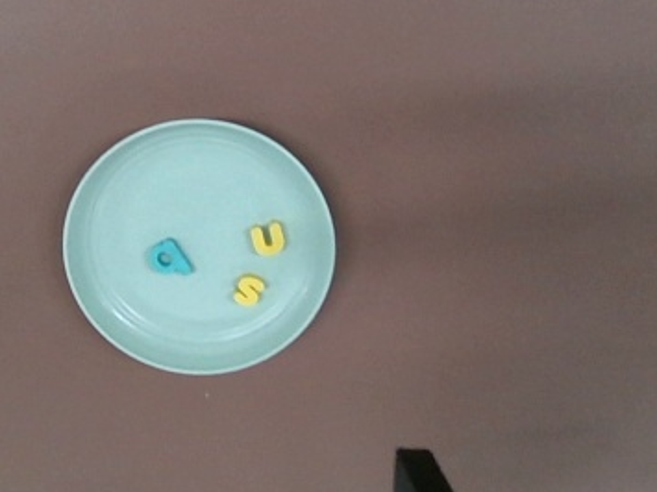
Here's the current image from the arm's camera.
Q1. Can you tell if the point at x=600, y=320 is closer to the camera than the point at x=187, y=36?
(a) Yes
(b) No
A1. b

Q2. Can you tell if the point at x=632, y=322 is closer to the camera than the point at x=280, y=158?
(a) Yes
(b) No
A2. b

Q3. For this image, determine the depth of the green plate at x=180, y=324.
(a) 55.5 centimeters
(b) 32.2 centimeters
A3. a

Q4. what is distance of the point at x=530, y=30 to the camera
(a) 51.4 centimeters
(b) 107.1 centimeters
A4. a

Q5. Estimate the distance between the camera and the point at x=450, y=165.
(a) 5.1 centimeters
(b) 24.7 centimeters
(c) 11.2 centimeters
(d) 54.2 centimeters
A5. d

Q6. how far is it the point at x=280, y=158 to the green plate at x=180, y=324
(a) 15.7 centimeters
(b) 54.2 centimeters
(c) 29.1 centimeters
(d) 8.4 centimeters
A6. a

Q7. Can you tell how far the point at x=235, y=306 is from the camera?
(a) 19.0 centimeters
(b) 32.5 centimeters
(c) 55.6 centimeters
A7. c

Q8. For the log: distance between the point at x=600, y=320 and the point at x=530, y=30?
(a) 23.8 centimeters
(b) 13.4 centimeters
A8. a

